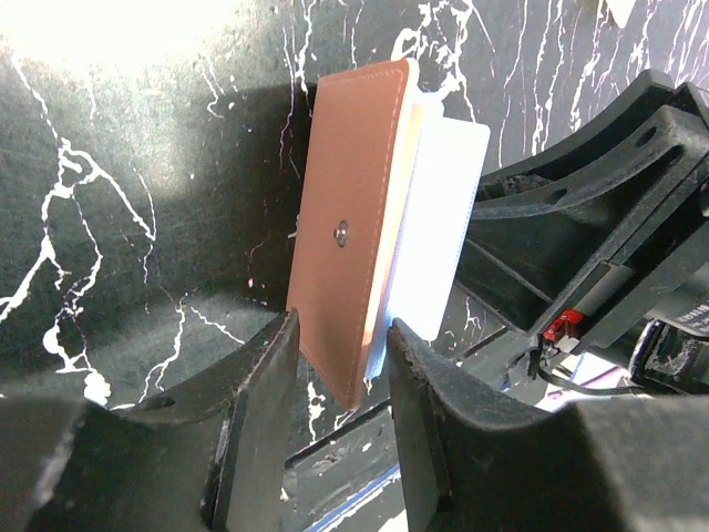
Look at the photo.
<question>Estimate how much forward motion is left before the fingertips come level with the wallet at pixel [349, 211]. Answer in m. Leave out the unit.</question>
<answer>0.030</answer>
